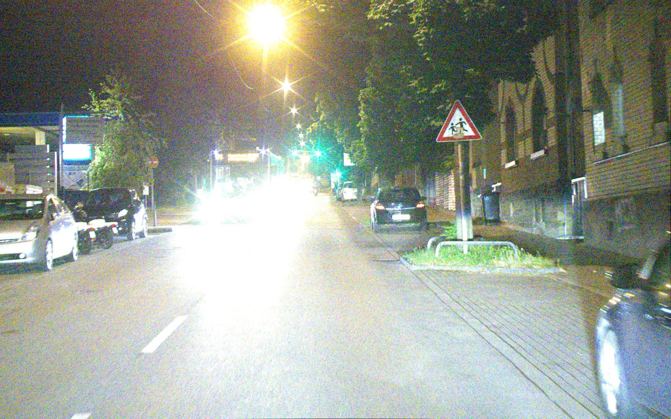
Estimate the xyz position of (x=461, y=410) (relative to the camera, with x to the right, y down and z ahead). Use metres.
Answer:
(0.88, 1.40, 8.23)

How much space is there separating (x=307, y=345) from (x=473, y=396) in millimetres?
3182

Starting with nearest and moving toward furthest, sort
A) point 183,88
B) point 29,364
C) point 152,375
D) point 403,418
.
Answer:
1. point 403,418
2. point 152,375
3. point 29,364
4. point 183,88

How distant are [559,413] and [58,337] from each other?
6264 millimetres

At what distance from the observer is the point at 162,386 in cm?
935

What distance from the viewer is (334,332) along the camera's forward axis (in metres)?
12.6

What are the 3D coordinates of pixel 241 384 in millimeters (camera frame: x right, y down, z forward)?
(-722, 1397, 9405)

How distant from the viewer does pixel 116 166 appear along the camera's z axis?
163 feet

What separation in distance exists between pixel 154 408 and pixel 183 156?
59331mm

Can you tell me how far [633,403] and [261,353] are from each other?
4.31 m

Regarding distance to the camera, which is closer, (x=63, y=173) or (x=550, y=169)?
(x=550, y=169)

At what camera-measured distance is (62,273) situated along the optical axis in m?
22.1

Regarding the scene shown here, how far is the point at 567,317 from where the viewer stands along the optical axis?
1340 cm

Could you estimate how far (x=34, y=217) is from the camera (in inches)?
996

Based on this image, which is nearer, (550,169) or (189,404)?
(189,404)

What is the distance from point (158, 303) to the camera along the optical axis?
1604 cm

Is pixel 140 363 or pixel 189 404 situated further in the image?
pixel 140 363

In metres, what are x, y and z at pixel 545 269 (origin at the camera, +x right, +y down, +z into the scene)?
(3.41, 1.03, 19.30)

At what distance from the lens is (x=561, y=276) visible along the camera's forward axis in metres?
18.6

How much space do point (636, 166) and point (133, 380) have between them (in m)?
14.9

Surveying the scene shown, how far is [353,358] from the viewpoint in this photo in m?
10.7

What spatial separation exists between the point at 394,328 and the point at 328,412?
4.67 m

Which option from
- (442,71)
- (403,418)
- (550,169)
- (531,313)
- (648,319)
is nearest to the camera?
(648,319)
